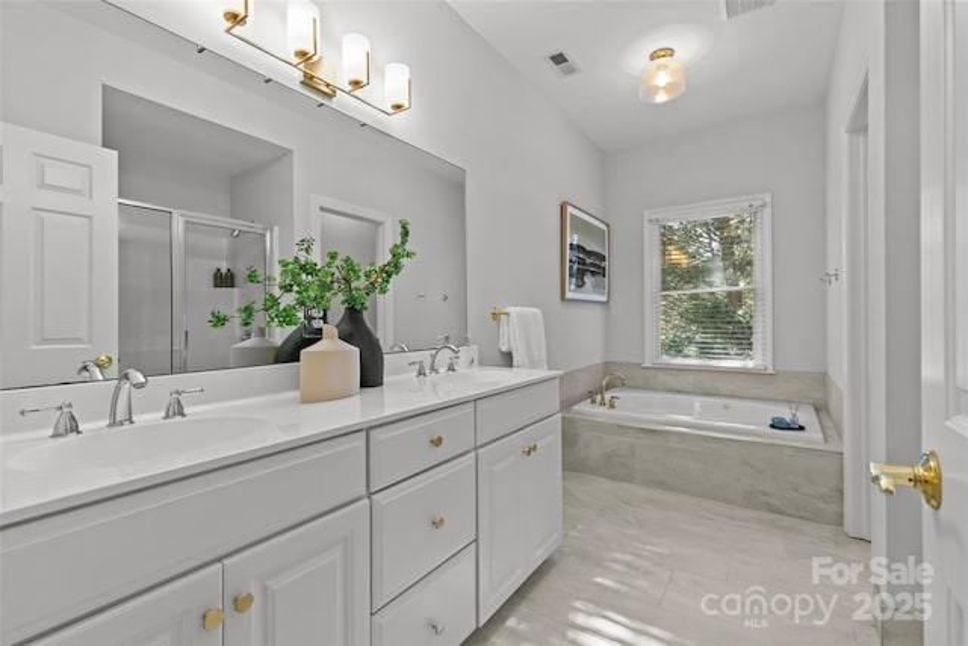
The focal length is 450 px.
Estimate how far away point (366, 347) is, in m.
1.574
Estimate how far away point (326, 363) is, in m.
1.330
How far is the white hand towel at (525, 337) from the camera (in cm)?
252.7
